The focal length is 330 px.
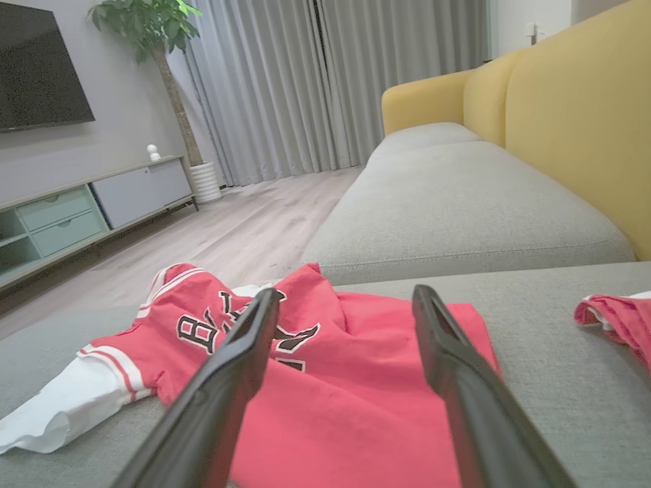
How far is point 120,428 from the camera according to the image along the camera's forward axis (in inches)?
9.88

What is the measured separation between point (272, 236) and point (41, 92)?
5.704 feet

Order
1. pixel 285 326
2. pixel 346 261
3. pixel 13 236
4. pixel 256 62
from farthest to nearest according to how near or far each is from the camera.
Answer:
1. pixel 256 62
2. pixel 13 236
3. pixel 346 261
4. pixel 285 326

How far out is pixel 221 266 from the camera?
1.65 m

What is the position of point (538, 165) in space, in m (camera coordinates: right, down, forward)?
(0.610, -0.224, 0.941)

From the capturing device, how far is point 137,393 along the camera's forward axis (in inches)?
10.89

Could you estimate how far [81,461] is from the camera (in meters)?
0.23

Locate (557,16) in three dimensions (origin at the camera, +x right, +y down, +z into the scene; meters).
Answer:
(1.015, -1.000, 1.455)

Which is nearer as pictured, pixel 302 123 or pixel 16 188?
pixel 16 188

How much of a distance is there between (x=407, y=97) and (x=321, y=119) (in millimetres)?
1213

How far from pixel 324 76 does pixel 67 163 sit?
228.2 cm

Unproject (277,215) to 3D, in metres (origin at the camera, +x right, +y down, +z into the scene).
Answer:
(-0.322, -0.186, 2.317)

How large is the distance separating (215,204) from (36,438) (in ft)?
10.07

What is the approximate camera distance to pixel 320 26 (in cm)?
322.7

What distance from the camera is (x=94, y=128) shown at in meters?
2.56

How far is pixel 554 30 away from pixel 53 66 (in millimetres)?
2880

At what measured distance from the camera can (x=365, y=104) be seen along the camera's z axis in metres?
3.36

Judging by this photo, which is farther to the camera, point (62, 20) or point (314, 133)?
point (314, 133)

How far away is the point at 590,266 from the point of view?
14.18 inches

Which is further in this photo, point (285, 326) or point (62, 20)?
point (62, 20)

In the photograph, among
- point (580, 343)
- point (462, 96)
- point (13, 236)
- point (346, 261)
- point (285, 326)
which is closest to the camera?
point (580, 343)

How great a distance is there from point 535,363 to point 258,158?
3.85 meters

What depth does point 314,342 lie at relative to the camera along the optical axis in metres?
0.26
